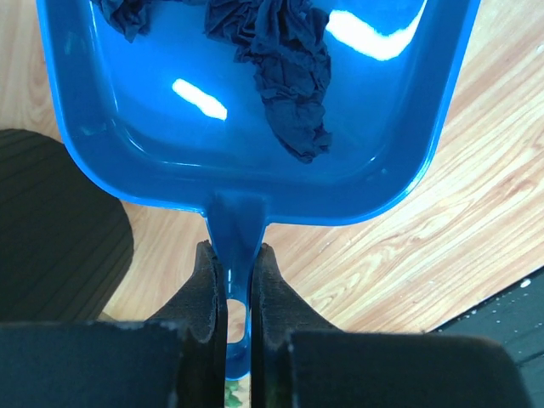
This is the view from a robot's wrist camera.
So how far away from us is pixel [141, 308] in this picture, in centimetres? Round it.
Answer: About 38 cm.
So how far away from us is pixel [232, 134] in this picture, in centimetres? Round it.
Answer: About 13 cm.
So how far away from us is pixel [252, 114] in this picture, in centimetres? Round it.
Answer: About 13 cm.
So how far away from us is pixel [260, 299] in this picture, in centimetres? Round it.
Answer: About 9 cm.
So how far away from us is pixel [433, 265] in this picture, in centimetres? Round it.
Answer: About 28 cm.
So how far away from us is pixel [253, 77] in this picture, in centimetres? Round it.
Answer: About 12 cm.
